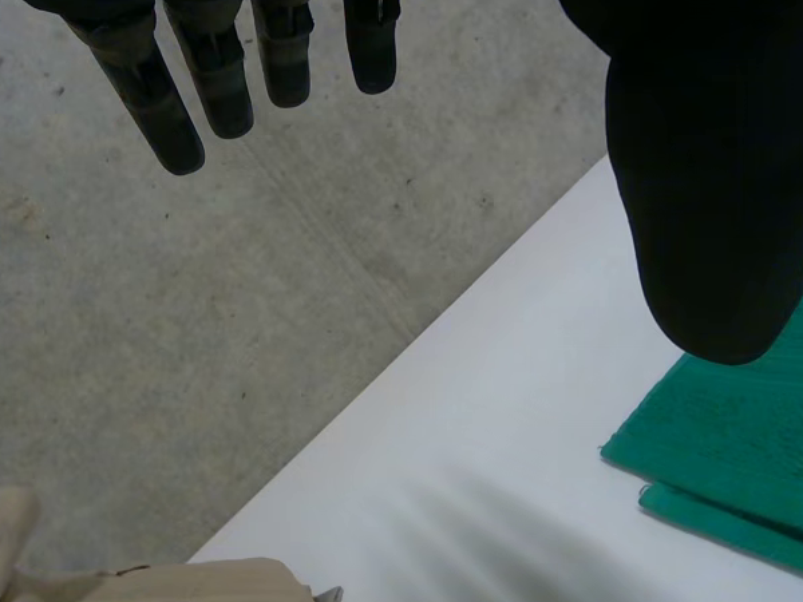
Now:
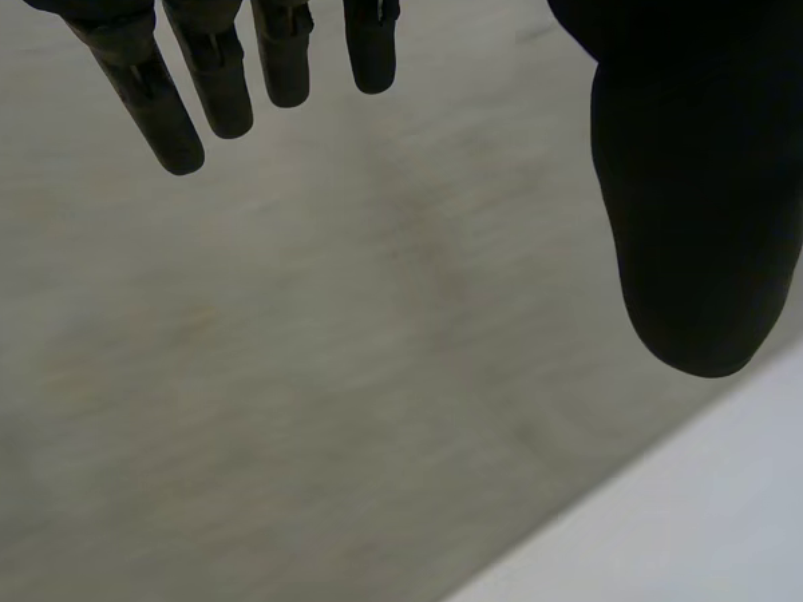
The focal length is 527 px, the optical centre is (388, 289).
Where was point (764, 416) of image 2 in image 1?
[580, 206]
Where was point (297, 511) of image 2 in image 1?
[172, 375]
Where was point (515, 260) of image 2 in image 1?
[338, 104]
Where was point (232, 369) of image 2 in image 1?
[69, 258]
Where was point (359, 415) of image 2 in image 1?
[212, 278]
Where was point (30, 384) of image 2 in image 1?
out of view
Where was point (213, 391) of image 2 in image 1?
[55, 282]
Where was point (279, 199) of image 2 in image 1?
[73, 79]
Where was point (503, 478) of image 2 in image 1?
[364, 309]
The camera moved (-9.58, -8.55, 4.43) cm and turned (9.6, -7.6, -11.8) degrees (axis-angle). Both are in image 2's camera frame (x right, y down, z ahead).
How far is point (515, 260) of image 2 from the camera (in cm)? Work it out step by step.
Same point in image 1: (338, 104)
Lens distortion: small
With the camera's turn undone = (338, 104) rotated by (-9.6, 7.6, 11.8) degrees = (437, 199)
Parallax in x = 437 − 515 = -78 px
Pixels from centre = 437 − 388 = 49 px
Depth = (focal length × move right − pixels from centre × move ahead) / parallax = (527 × (-9.58) − 49 × 4.43) / (-78) = (-5048.66 − 217.07) / (-78) = -5265.73 / (-78) = 67.5 cm
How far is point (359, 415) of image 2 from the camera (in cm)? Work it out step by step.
Same point in image 1: (212, 278)
Lens distortion: small
With the camera's turn undone = (212, 278) rotated by (-9.6, 7.6, 11.8) degrees = (283, 337)
Parallax in y = 337 − 415 = -78 px
Pixels from centre = 337 − 289 = 48 px
Depth = (focal length × move down − pixels from centre × move ahead) / parallax = (527 × (-8.55) − 48 × 4.43) / (-78) = (-4505.85 − 212.64) / (-78) = -4718.49 / (-78) = 60.5 cm
